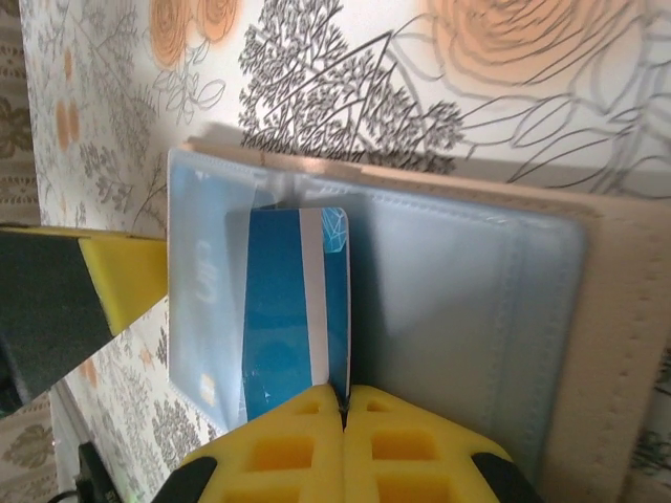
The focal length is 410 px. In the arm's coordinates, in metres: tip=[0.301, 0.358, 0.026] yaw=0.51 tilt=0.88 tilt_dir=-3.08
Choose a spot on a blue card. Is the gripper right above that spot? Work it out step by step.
Blue card: at (284, 304)
Spot straight below the gripper: (379, 390)
Gap right in the picture ≈ -0.018 m
Gap up in the picture ≈ 0.021 m
Picture right, in the arm's axes = (cos(yaw), sin(yaw)) = (cos(0.51), sin(0.51)) = (0.873, 0.488)
Picture up, in the arm's axes = (-sin(yaw), cos(yaw)) = (-0.488, 0.873)
Move = gap right · picture right + gap up · picture up = -0.018 · (0.873, 0.488) + 0.021 · (-0.488, 0.873) = (-0.026, 0.010) m
Target = tip + move = (0.301, 0.358) + (-0.026, 0.010) = (0.275, 0.368) m
Distance to move = √((-0.026)² + 0.010²) = 0.028 m
Lined up (within 0.02 m)? 0.028 ≥ 0.02, so no
